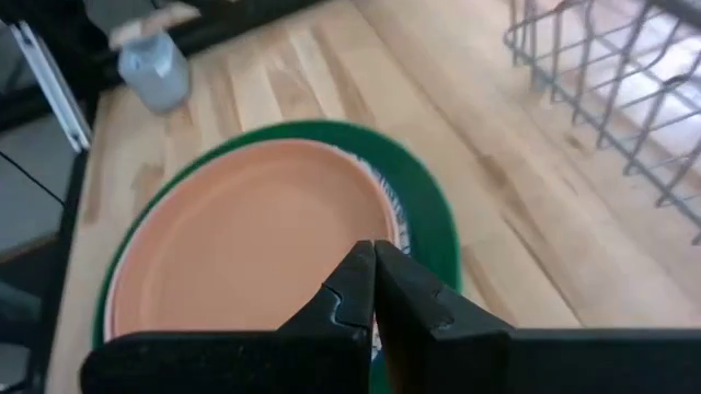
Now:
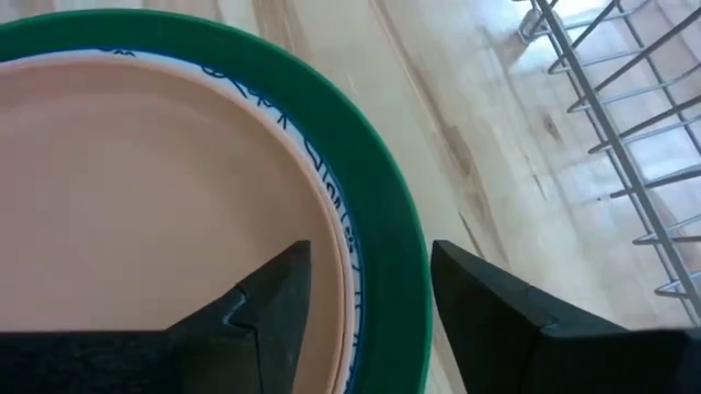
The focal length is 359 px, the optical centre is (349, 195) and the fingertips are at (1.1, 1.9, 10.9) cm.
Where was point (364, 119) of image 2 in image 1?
[416, 159]
